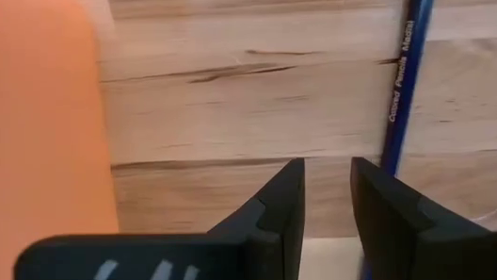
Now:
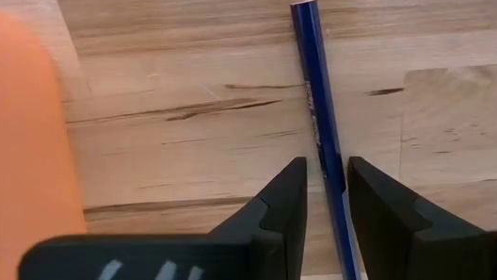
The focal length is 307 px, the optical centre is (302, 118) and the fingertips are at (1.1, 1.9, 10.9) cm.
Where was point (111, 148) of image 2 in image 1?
[139, 107]
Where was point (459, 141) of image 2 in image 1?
[460, 111]
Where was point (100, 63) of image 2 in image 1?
[133, 26]
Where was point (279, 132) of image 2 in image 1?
[294, 96]
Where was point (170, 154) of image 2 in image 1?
[193, 115]
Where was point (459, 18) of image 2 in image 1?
out of view
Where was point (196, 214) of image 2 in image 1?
[214, 173]
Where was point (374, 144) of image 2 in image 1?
[380, 112]
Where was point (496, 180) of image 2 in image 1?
[494, 150]
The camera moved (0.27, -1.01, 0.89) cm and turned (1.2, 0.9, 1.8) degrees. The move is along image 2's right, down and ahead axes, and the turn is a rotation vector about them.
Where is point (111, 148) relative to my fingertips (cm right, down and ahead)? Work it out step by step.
Match in image 1: (139, 107)
Lens distortion: small
Corrected for the turn = (139, 107) rotated by (-1.2, -0.9, -1.8) degrees = (133, 119)
Disparity in y = 119 - 148 = -29 px
Pixels from centre = 119 - 118 = 1 px
Depth = (focal length * move down - pixels from centre * move ahead) / disparity = (307 * (-1.01) - 1 * 0.89) / (-29) = (-310.07 - 0.89) / (-29) = -310.96 / (-29) = 10.7 cm
Right of the camera = (x - centre x) * depth / focal length = (111 - 302) * 10.7 / 307 = -6.7 cm
Down from the camera = (y - centre y) * depth / focal length = (148 - 118) * 10.7 / 307 = 1.0 cm
From the fingertips = (right, down, depth) - fingertips = (-6.7, 1.0, 10.7) - (1.1, 1.9, 10.9) = (-7.8, -0.9, -0.2) cm
Between the fingers? no
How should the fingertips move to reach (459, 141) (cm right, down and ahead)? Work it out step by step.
Match in image 1: (460, 111)
Lens distortion: small
Corrected for the turn = (460, 111) rotated by (-1.2, -0.9, -1.8) degrees = (454, 113)
Disparity in y = 113 - 141 = -28 px
Pixels from centre = 113 - 118 = -5 px
Depth = (focal length * move down - pixels from centre * move ahead) / disparity = (307 * (-1.01) - (-5) * 0.89) / (-28) = (-310.07 - (-4.45)) / (-28) = -305.62 / (-28) = 10.9 cm
Right of the camera = (x - centre x) * depth / focal length = (459 - 302) * 10.9 / 307 = 5.6 cm
Down from the camera = (y - centre y) * depth / focal length = (141 - 118) * 10.9 / 307 = 0.8 cm
From the fingertips = (right, down, depth) - fingertips = (5.6, 0.8, 10.9) - (1.1, 1.9, 10.9) = (4.5, -1.1, 0.0) cm
Between the fingers? maybe
